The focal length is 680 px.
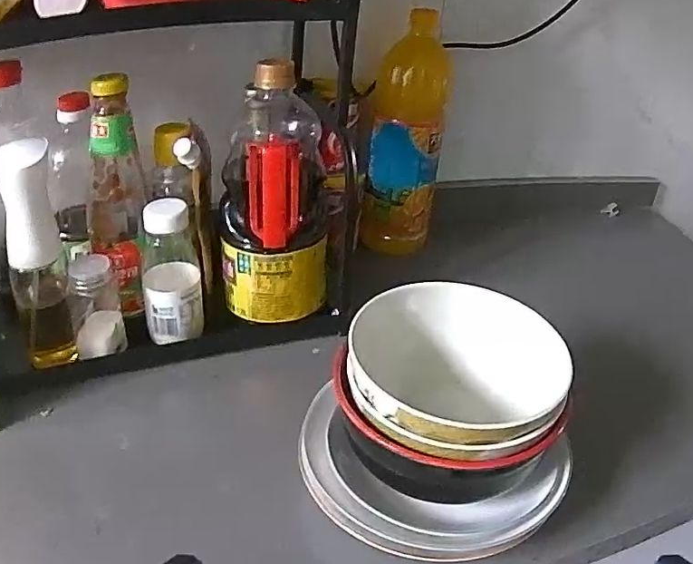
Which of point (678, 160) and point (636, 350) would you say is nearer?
point (636, 350)

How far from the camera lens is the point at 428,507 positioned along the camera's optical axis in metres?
0.439

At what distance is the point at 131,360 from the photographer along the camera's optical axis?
0.593m

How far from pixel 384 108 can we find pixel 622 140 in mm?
416

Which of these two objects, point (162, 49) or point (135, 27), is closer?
point (135, 27)

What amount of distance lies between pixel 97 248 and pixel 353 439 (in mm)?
309

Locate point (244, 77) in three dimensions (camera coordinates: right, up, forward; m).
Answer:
(-0.111, 0.219, 0.702)

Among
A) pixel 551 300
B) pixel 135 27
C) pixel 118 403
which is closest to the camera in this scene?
pixel 135 27

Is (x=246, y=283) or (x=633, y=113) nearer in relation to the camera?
(x=246, y=283)

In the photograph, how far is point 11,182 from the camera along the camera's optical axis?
1.617ft

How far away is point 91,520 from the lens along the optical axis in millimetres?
462

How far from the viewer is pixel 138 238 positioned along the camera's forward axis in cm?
59.4

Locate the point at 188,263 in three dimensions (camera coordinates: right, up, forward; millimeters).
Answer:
(-141, 19, 605)

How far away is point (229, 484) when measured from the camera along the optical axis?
0.502 metres

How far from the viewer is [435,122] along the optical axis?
2.350 ft

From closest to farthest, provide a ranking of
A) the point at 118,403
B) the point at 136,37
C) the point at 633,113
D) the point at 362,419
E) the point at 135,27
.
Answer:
1. the point at 362,419
2. the point at 135,27
3. the point at 118,403
4. the point at 136,37
5. the point at 633,113

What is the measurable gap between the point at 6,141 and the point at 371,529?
1.516 ft

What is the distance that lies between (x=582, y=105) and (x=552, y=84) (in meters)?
0.065

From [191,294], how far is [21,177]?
18.9 cm

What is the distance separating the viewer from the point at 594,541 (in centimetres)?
46.9

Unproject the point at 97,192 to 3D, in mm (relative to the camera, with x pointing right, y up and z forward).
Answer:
(-217, 83, 568)

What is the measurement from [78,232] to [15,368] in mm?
136

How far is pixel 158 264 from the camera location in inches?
23.30
